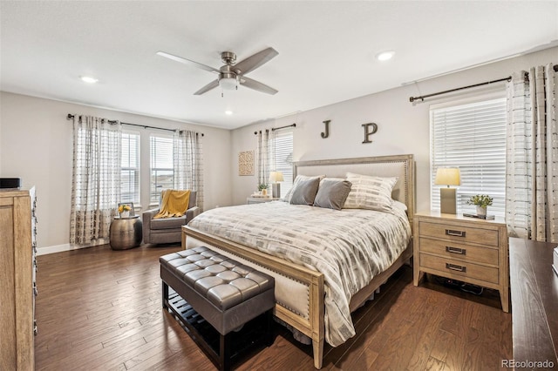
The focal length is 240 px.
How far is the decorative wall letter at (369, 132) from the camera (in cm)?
366.6
